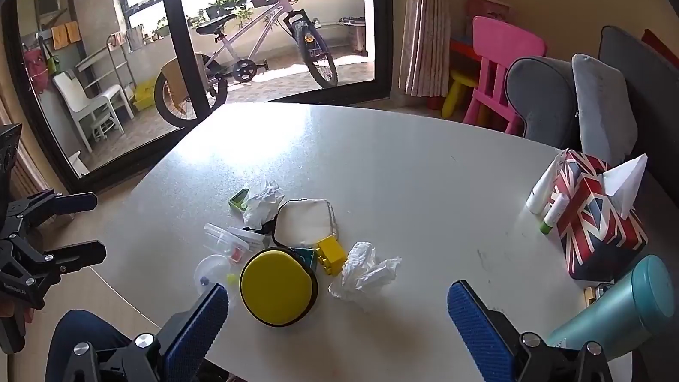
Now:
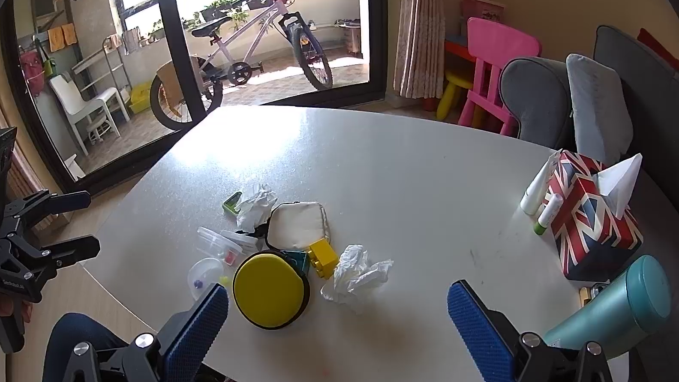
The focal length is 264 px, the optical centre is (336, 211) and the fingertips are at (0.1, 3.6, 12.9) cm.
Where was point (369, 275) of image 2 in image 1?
[378, 272]
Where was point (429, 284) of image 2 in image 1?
[435, 282]
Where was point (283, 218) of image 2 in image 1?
[290, 215]
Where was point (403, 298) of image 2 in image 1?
[411, 296]
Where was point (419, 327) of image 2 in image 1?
[425, 326]
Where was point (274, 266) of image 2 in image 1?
[282, 263]
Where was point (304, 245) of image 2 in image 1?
[312, 242]
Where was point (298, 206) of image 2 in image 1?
[306, 203]
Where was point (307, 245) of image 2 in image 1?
[314, 242]
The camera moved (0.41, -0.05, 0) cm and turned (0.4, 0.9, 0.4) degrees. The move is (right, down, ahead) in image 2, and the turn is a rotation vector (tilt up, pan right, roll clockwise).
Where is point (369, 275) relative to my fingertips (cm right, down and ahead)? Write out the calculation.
In image 1: (378, 272)
Lens distortion: small
Corrected for the turn = (378, 272) rotated by (-0.4, -0.9, -0.4) degrees = (374, 274)
Disparity in x = 374 - 369 = 5 px, too small to triangulate
Estimated depth ≈ 25.3 cm
Right of the camera ≈ 3.3 cm
Down from the camera ≈ 6.3 cm
Offset = (right, down, depth) - fingertips = (3.3, 6.3, 25.3) - (0.1, 3.6, 12.9) = (3.2, 2.7, 12.4) cm
Would the fingertips close on that exact spot? no
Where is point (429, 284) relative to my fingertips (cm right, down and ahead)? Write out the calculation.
In image 1: (435, 282)
Lens distortion: small
Corrected for the turn = (435, 282) rotated by (-0.4, -0.9, -0.4) degrees = (431, 283)
Disparity in x = 431 - 429 = 2 px, too small to triangulate
Estimated depth ≈ 27.4 cm
Right of the camera ≈ 10.4 cm
Down from the camera ≈ 8.1 cm
Offset = (right, down, depth) - fingertips = (10.4, 8.1, 27.4) - (0.1, 3.6, 12.9) = (10.3, 4.5, 14.5) cm
Would the fingertips close on that exact spot? no
